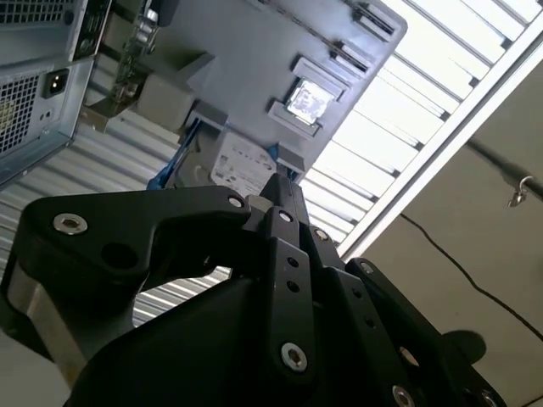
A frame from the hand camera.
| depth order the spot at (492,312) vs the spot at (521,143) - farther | The spot at (492,312) |
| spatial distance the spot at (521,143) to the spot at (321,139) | 46.7 in |
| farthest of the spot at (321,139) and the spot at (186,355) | The spot at (321,139) |
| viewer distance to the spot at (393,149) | 14.7 in |
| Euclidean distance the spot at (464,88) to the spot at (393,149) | 3.5 in |
